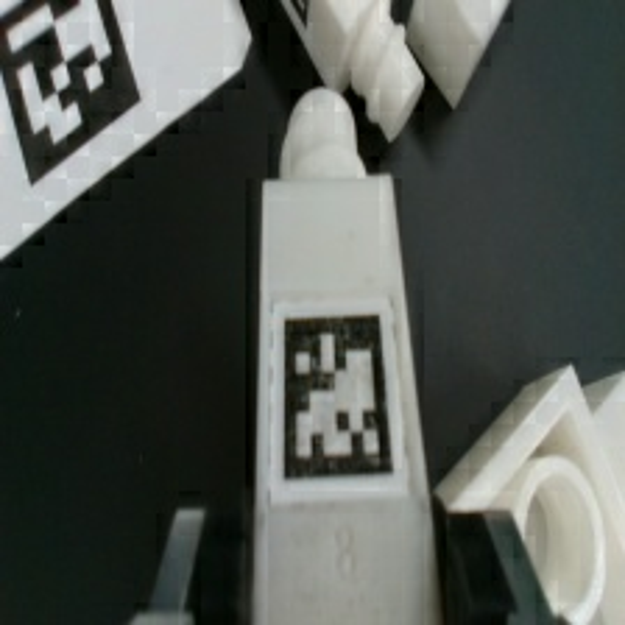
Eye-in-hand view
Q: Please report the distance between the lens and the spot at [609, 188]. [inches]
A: 8.0
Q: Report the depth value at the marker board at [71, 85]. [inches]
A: 7.3
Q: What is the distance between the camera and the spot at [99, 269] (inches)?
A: 6.9
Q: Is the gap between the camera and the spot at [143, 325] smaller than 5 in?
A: No
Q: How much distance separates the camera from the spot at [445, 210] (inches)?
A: 7.6
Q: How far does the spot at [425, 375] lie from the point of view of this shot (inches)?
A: 7.2
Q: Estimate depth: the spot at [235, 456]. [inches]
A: 6.7
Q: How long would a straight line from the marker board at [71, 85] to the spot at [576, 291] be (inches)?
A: 8.7
